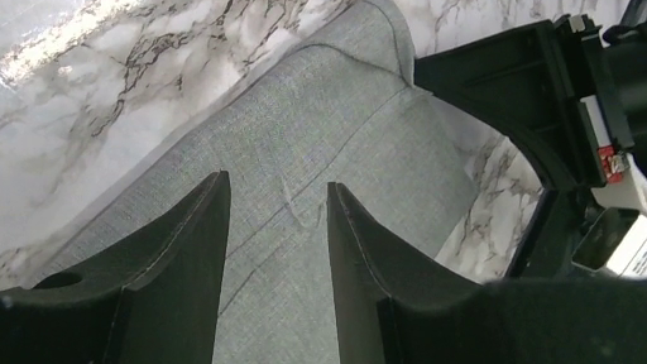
* **forward gap from the jaw tips along the gripper's pointing direction to the plain grey cloth napkin at 339,113:** 113 millimeters
* **the plain grey cloth napkin at 339,113 lateral offset from jaws:** Right 31 millimeters
